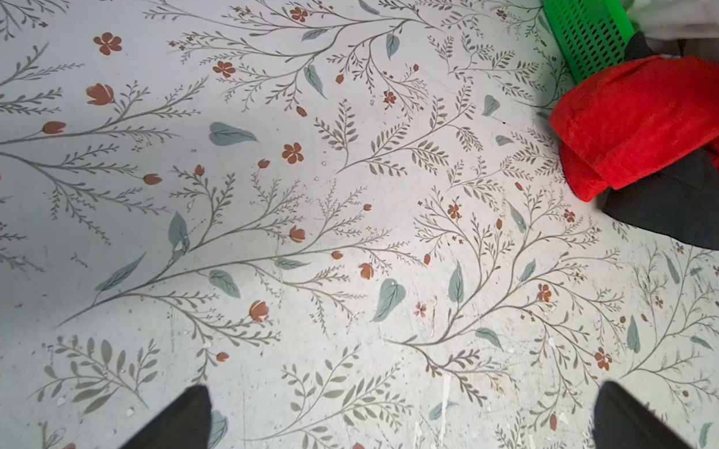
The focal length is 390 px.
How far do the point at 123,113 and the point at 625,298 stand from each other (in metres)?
0.45

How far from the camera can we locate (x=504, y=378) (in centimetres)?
29.9

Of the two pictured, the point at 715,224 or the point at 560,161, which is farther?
the point at 560,161

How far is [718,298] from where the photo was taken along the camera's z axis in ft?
1.35

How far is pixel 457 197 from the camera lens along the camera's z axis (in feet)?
1.10

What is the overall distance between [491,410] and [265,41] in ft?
1.06

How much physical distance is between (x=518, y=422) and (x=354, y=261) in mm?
167

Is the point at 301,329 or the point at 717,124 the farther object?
the point at 717,124

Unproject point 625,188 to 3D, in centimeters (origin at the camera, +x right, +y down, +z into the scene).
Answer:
(25.8, -3.3, 34.8)

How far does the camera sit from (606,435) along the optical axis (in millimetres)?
88

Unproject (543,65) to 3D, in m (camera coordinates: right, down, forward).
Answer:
(0.227, -0.183, 0.439)

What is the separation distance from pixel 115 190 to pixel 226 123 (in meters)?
0.08

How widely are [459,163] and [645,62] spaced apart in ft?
0.64

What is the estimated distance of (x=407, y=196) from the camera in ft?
1.05

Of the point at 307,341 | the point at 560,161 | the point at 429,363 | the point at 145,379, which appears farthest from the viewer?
the point at 560,161

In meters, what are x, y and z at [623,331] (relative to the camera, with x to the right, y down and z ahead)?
(0.251, 0.095, 0.352)

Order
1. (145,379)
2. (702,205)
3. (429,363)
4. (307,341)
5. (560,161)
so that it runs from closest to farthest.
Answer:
(145,379)
(307,341)
(429,363)
(702,205)
(560,161)

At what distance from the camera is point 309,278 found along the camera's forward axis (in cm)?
27.6

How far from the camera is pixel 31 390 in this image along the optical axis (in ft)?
0.71

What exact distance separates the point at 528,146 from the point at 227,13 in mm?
308

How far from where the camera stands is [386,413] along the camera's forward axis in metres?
0.27

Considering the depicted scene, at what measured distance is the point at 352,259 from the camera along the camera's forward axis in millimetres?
289

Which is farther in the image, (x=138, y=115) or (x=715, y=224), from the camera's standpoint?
(x=715, y=224)
